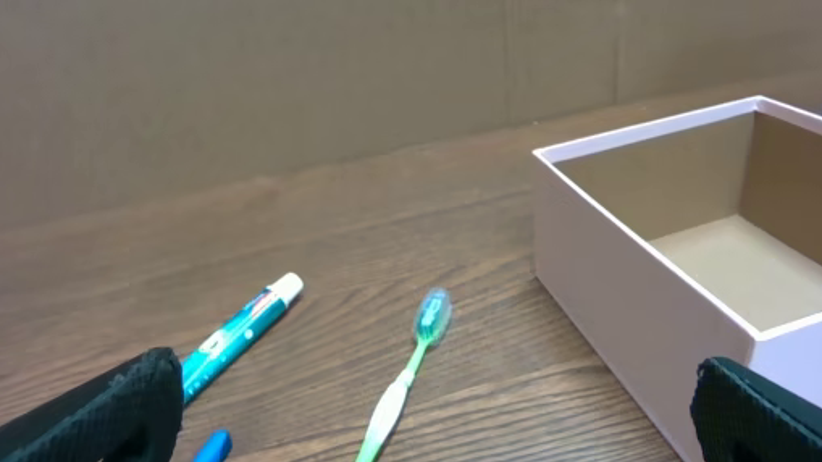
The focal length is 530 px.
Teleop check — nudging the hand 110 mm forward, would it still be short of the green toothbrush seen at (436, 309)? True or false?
True.
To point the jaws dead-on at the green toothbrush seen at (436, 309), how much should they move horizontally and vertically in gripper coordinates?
Left by 3 mm / down by 150 mm.
